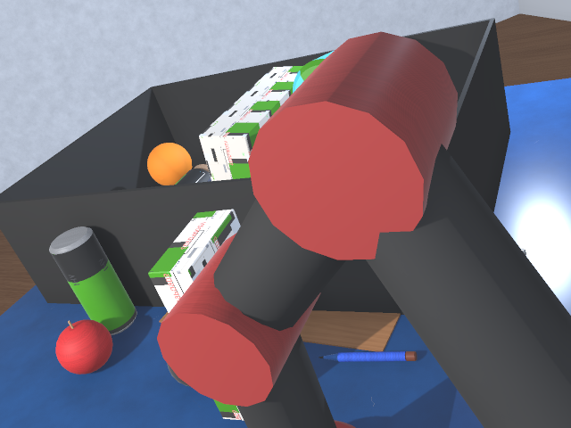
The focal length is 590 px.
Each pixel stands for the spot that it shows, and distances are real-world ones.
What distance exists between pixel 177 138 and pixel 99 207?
44.5cm

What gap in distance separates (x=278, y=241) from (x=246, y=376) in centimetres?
9.5

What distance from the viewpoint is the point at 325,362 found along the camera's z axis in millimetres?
575

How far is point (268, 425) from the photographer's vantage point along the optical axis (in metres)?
0.372

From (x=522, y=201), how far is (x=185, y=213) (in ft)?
1.308

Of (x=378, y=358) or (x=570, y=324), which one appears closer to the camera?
(x=570, y=324)

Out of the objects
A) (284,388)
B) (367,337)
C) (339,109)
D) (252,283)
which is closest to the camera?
(339,109)

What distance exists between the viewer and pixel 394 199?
226 mm

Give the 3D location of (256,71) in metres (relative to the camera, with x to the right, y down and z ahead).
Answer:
(-0.048, -0.234, 0.966)

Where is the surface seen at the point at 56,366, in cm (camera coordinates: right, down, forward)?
(-27.7, 18.4, 71.1)

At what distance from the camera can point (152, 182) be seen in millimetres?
1057

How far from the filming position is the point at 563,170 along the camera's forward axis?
2.408 ft

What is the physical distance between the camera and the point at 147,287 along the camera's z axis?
740 millimetres

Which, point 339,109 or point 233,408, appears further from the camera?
point 233,408

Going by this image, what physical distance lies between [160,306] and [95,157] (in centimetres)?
31.7

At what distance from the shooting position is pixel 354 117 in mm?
213

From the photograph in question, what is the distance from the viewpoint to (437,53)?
2.745ft

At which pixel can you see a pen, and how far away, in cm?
(372, 357), 55.1 cm

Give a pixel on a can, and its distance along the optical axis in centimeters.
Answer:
[93, 279], 68.9 centimeters
